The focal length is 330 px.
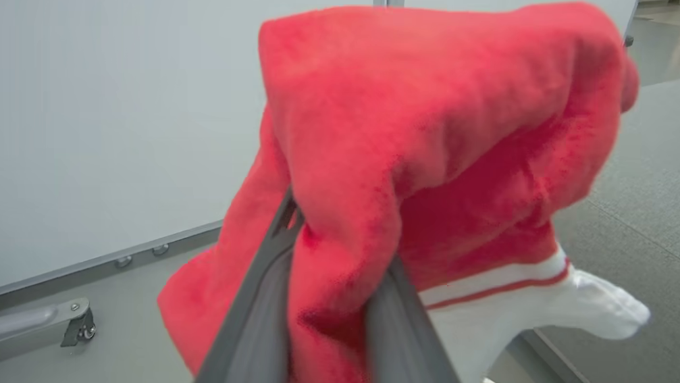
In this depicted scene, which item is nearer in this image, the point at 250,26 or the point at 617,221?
the point at 617,221

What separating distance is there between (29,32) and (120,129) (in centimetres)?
20.0

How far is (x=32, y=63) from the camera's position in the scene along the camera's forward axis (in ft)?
1.543

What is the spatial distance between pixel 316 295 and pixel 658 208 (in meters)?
0.499

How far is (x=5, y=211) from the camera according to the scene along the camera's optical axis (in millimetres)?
557

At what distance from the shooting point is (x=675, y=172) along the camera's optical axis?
43.1cm

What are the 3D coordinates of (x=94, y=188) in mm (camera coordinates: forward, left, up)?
(617, 487, 6)

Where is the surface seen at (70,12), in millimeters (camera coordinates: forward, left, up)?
(462, 424, 282)

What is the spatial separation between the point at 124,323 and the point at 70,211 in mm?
255

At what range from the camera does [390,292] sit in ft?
0.244

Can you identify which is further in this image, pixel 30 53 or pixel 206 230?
pixel 206 230

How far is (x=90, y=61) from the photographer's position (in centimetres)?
50.9

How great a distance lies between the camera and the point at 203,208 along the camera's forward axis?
756 mm

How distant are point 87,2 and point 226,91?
26.4cm

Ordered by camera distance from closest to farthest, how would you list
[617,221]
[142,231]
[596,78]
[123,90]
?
[596,78] → [617,221] → [123,90] → [142,231]

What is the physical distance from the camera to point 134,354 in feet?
1.994

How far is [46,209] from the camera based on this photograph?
59.1cm
